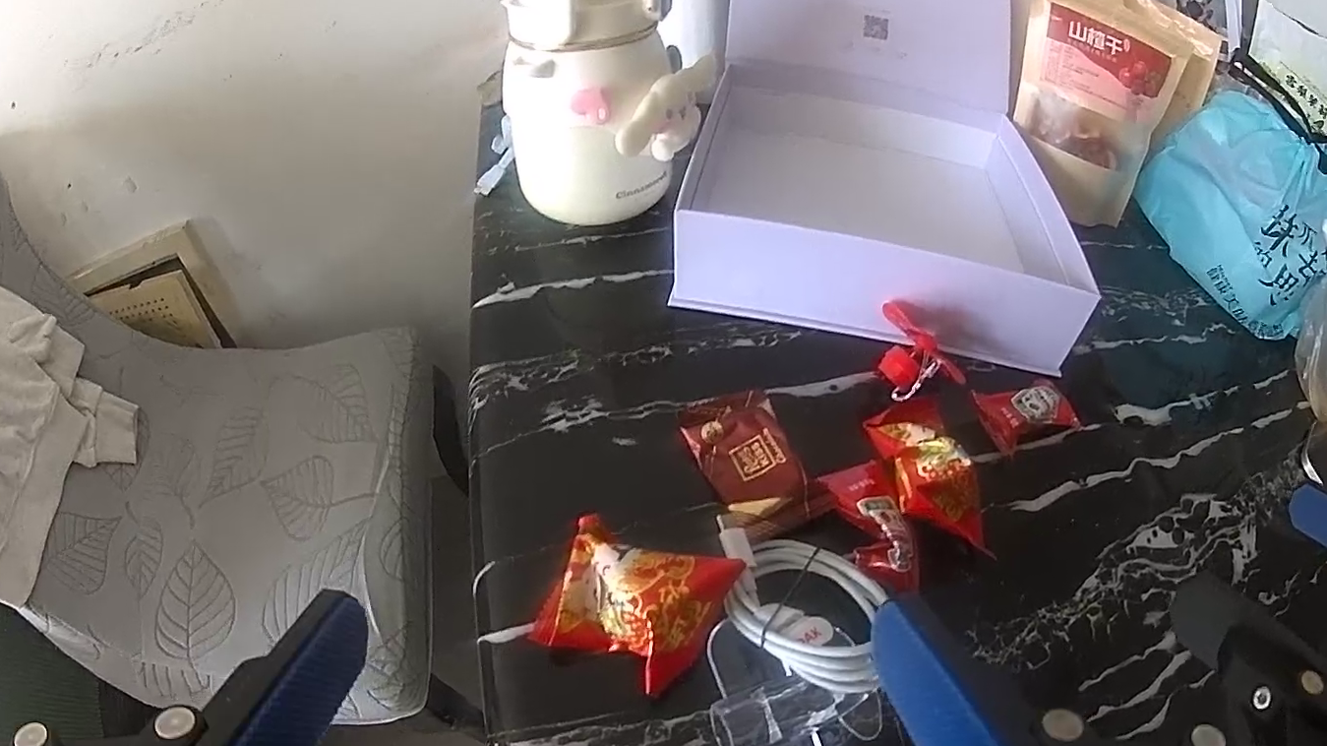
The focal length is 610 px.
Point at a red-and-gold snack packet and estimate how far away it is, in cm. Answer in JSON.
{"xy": [618, 597], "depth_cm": 18.3}
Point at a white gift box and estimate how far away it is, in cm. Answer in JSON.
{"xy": [858, 171], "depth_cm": 38.0}
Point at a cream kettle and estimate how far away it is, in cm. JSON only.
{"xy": [601, 109], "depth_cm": 27.4}
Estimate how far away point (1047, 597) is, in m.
0.196
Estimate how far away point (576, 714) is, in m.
0.191
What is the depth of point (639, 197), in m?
0.334
